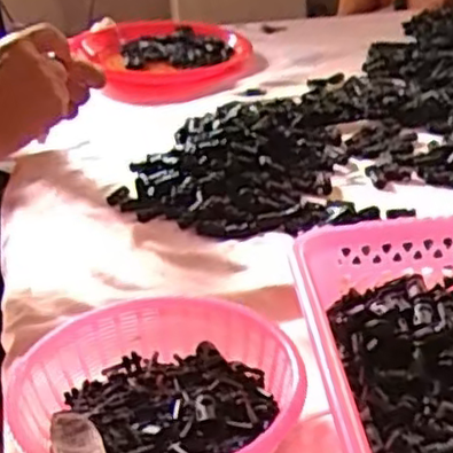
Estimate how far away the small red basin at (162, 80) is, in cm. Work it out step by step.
Edge pixels: (75, 56), (250, 42)
Actual size ≈ 24.8 cm
Apparent size = sqrt((250 - 75)^2 + (56 - 42)^2) = 176 px
Focal length ≈ 780 px
Depth = focal length * actual size / apparent size = 780 * 24.8 / 176 = 109.9 cm
